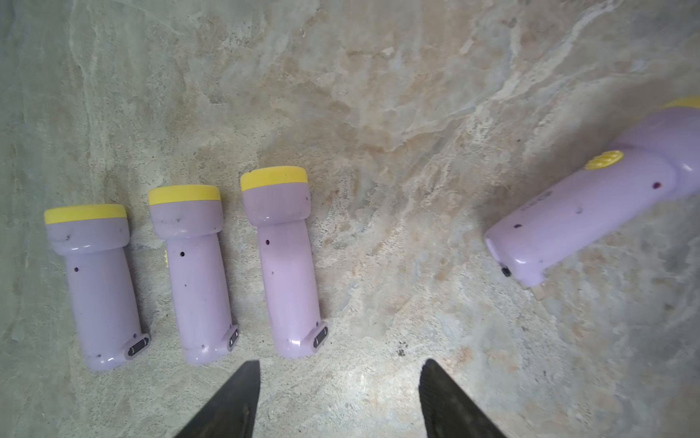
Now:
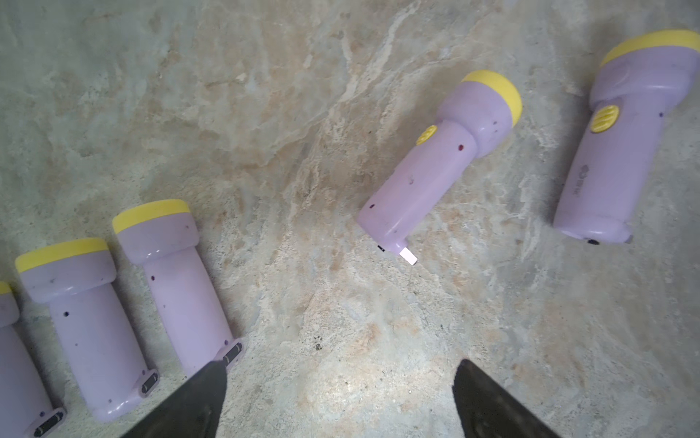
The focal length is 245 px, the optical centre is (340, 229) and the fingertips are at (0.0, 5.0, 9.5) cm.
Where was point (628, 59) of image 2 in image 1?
out of view
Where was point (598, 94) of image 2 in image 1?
out of view
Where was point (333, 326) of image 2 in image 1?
[422, 337]
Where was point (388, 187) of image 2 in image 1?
[542, 210]
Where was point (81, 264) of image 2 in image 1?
[200, 210]
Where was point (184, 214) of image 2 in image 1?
[305, 185]
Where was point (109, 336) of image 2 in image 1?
[211, 285]
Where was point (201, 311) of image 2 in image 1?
[304, 287]
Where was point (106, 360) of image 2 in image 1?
[206, 307]
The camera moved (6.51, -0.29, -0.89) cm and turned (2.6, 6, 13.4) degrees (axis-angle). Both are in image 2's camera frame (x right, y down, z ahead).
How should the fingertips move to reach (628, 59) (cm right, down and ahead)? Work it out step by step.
Same point in image 1: out of view, so can't triangulate
Estimated depth ≈ 16.0 cm
Right of the camera ≈ 18.8 cm
Down from the camera ≈ -10.4 cm
From the fingertips = (right, down, depth) - fingertips = (18.8, -10.4, 16.0) - (0.0, 5.0, 9.5) = (18.8, -15.4, 6.5) cm
If I closed now, would that point be between the fingertips? no
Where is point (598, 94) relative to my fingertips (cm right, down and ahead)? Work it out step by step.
Same point in image 1: out of view, so can't triangulate
Estimated depth ≈ 17.3 cm
Right of the camera ≈ 18.2 cm
Down from the camera ≈ -9.0 cm
From the fingertips = (right, down, depth) - fingertips = (18.2, -9.0, 17.3) - (0.0, 5.0, 9.5) = (18.2, -14.0, 7.8) cm
If I closed now, would that point be between the fingertips? no
